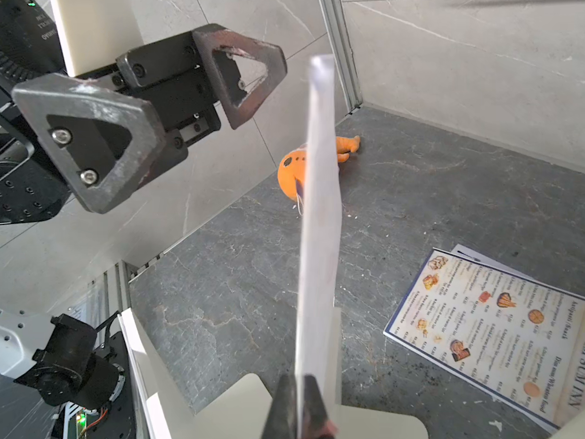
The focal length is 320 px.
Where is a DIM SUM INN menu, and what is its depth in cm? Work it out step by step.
Position in the image: (518, 335)
Endpoints: (478, 387), (536, 282)
Apparent span = √((536 - 478)² + (387 - 282)²) = 120 px
Physical span ≈ 14.1 cm
Depth = focal length · physical span / apparent span = 320 · 14.1 / 120 = 37.6 cm
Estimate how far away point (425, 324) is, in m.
0.401
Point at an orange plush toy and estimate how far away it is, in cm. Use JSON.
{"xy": [292, 169], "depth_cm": 59.4}
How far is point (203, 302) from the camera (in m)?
0.577
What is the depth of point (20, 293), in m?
0.691
